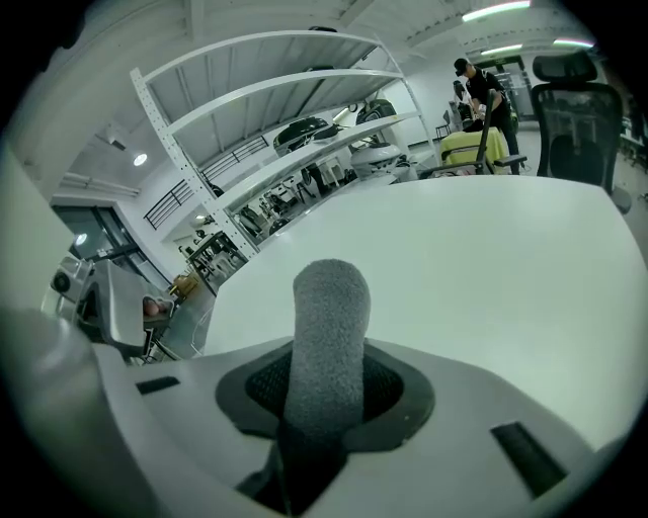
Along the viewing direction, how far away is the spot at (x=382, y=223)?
It's about 26.4 cm away.
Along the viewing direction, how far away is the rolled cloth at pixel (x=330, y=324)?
It's about 6.9 cm away.
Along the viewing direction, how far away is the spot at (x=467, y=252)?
It's about 12.6 cm away.
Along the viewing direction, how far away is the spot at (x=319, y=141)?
It's about 65.7 cm away.
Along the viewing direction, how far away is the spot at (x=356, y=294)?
It's about 8.0 cm away.
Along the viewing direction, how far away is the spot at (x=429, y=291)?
It's about 12.3 cm away.
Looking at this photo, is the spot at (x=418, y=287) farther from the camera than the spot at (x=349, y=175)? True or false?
false
